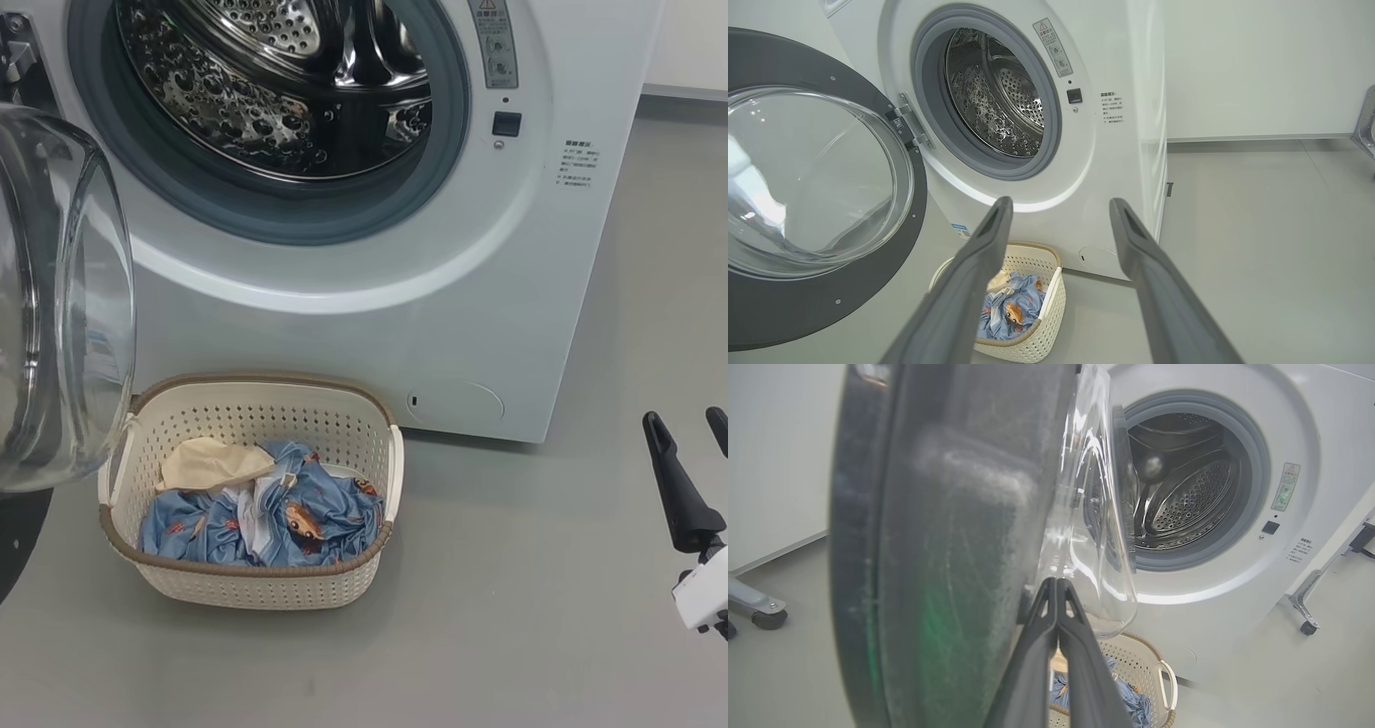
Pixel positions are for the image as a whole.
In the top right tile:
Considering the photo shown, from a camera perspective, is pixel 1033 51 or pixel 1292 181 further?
pixel 1292 181

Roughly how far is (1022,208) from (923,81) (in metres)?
0.322

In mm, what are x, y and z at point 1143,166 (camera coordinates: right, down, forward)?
(148, -20, 386)

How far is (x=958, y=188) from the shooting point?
1.978ft

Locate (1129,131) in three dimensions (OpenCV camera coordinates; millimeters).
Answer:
(115, -68, 353)

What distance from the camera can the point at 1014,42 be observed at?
1.169 feet

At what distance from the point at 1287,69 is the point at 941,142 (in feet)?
3.181

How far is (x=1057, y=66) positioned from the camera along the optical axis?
35.6cm

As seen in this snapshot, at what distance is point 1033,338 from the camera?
1.380ft

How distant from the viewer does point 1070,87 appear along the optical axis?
36.5 centimetres

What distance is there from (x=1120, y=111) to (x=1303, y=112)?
79.8 cm

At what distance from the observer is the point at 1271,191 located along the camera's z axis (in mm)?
703

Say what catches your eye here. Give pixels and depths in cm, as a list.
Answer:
- machine [1102,167]: 40.4 cm
- basket [1042,334]: 44.1 cm

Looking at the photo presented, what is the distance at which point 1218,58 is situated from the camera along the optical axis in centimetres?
73.3

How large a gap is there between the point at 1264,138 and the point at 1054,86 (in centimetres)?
84.4

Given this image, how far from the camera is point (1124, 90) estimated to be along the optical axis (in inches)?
12.71

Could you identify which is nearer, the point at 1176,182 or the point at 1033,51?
the point at 1033,51
